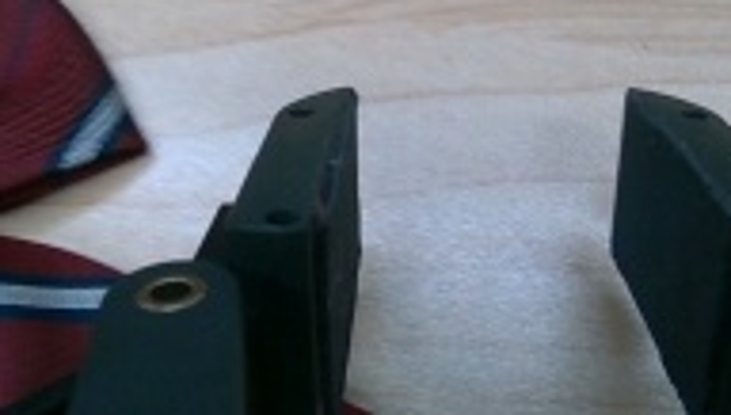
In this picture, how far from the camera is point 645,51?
Around 13.0 cm
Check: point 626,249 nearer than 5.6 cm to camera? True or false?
False
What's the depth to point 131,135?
Around 12.7 cm
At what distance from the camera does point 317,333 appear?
Around 7.6 cm
